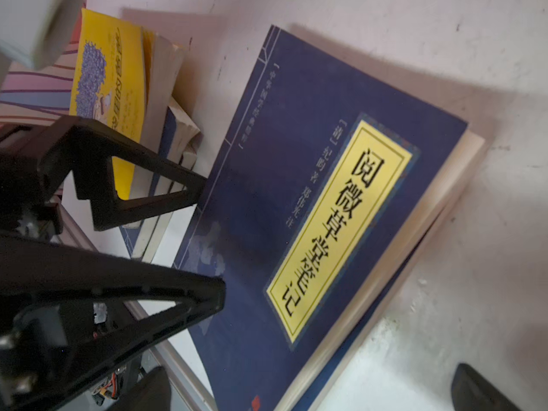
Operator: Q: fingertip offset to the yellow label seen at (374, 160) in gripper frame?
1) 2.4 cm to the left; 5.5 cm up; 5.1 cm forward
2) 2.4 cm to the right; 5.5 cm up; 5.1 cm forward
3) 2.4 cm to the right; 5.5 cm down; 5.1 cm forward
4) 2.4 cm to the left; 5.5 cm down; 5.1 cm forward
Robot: 2) 2.4 cm to the right; 5.5 cm up; 5.1 cm forward
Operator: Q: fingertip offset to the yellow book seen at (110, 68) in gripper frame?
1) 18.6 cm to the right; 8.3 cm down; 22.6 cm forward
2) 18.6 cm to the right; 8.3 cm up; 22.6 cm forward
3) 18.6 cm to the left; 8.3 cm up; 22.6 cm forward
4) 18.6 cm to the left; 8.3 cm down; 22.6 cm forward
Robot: 3) 18.6 cm to the left; 8.3 cm up; 22.6 cm forward
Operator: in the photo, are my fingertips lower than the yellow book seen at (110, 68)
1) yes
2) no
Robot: 1) yes
